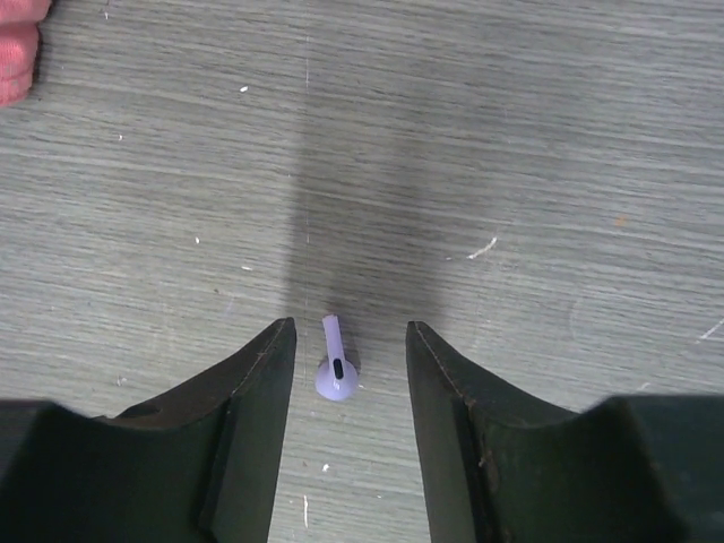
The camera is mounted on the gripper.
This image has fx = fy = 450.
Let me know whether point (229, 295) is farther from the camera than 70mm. Yes.
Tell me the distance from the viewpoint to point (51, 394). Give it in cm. 19.1
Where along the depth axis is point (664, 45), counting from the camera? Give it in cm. 14.0
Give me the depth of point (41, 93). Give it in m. 0.160
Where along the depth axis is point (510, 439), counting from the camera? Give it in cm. 5.2
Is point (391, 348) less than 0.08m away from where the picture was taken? No.
